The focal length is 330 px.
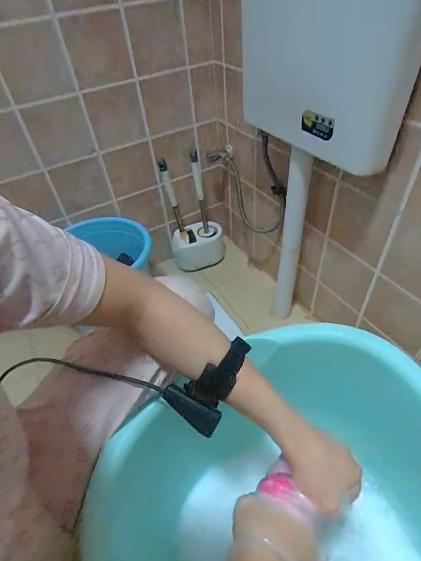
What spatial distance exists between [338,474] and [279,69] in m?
0.512

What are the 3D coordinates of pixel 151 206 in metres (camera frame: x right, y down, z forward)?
(-0.201, -0.254, 1.140)

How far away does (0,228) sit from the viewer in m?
0.238

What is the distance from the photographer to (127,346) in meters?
0.407

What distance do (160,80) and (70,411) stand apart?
87.5 centimetres

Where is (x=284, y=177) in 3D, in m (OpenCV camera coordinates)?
(0.197, -0.273, 0.885)

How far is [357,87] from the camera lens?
1.517ft

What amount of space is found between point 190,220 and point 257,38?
2.677ft

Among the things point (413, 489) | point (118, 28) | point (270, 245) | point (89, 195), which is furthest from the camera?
point (270, 245)

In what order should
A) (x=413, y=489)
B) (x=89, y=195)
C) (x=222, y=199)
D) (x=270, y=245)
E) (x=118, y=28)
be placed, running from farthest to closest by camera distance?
(x=222, y=199) → (x=270, y=245) → (x=89, y=195) → (x=118, y=28) → (x=413, y=489)

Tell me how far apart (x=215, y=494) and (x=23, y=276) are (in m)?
0.508

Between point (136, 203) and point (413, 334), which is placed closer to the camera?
point (413, 334)

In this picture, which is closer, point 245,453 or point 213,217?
point 245,453

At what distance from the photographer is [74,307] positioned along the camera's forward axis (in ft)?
0.949

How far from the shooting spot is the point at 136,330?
35.2cm

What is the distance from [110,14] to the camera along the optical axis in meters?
0.799

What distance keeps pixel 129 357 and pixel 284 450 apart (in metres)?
0.203

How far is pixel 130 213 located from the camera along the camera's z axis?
1186 mm

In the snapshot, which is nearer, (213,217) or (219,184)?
(219,184)

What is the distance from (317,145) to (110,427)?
0.600m

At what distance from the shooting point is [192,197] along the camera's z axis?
3.813 ft

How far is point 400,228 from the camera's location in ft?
2.133

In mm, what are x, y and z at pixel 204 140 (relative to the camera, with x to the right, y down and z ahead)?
(-20, -472, 1122)
